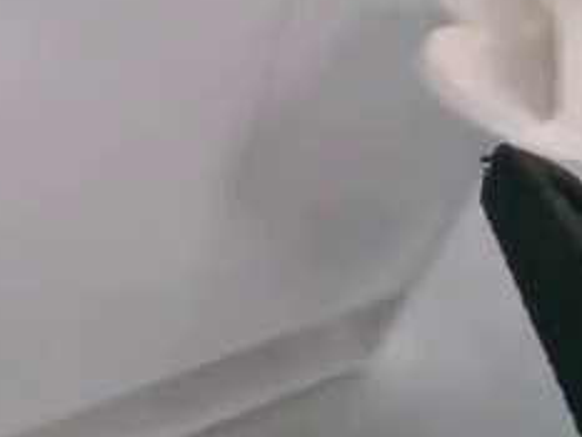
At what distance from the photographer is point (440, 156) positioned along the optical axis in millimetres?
691

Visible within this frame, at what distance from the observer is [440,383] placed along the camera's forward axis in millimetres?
856

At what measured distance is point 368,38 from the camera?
20.09 inches

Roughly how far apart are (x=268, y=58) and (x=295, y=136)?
3.40 inches

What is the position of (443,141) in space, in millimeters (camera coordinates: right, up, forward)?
(115, 61, 675)

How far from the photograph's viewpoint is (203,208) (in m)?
0.534

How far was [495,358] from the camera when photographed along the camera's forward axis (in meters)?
0.896

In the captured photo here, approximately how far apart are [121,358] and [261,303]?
132mm

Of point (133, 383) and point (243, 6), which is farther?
point (133, 383)

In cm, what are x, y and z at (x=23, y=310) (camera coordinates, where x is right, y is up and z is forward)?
(-16.9, -5.9, 49.8)

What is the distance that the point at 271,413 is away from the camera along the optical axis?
2.559 feet

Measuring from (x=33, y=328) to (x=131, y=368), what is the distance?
0.455 feet

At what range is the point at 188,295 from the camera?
606 mm

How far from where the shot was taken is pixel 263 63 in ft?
1.528

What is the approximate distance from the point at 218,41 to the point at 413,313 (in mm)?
534

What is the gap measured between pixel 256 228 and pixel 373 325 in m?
0.294

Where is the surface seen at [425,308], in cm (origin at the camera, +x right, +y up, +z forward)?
(13.6, -9.5, 91.0)

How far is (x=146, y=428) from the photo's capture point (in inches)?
28.08

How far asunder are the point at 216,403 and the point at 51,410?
17.3 cm
